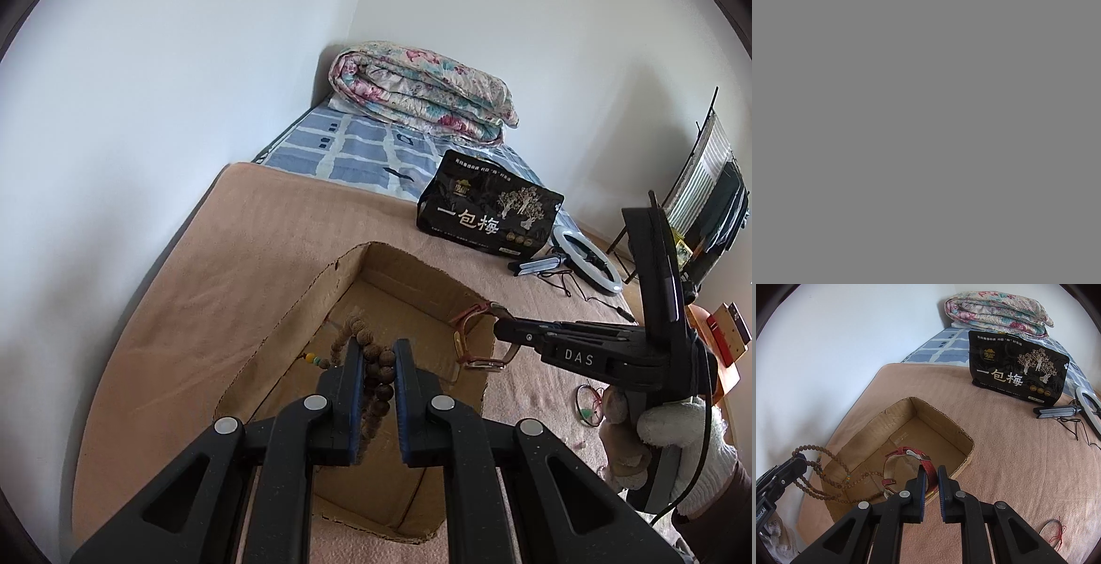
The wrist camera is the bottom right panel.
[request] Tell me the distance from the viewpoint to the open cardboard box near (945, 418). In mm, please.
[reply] 207 mm
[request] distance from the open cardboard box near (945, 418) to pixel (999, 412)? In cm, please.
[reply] 14.5 cm
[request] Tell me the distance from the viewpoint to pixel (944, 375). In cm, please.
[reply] 36.6 cm
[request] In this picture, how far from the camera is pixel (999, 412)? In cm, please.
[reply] 26.5 cm
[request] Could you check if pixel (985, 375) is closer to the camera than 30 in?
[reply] yes
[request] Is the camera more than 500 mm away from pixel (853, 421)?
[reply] no
